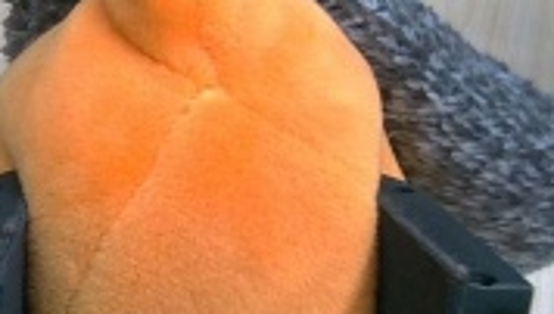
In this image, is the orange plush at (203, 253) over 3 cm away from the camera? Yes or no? Yes
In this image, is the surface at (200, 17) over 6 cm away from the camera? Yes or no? Yes
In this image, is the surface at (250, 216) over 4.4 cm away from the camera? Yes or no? Yes
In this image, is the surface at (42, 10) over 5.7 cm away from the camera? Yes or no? Yes
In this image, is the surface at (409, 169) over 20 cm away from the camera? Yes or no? No
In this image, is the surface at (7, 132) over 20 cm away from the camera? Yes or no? No
